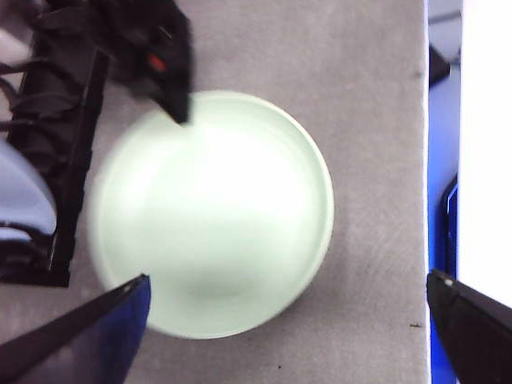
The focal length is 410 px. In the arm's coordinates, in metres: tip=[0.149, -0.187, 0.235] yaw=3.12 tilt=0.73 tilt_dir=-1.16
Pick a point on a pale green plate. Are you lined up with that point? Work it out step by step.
Pale green plate: at (214, 206)
Where the gripper would land if it went straight down: (388, 310)
Gap right in the picture: about -0.142 m
Gap up in the picture: about 0.092 m
Picture right, in the arm's axes = (cos(yaw), sin(yaw)) = (cos(3.12), sin(3.12)) = (-1.000, 0.022)
Picture up, in the arm's axes = (-sin(yaw), cos(yaw)) = (-0.022, -1.000)
Move = gap right * picture right + gap up * picture up = -0.142 * (-1.000, 0.022) + 0.092 * (-0.022, -1.000) = (0.140, -0.095) m
Goal = tip + move = (0.149, -0.187) + (0.140, -0.095) = (0.289, -0.282) m
Length of the move = sqrt(0.140^2 + (-0.095)^2) = 0.169 m
Lined up (within 0.02 m)? 0.169 >= 0.02, so no
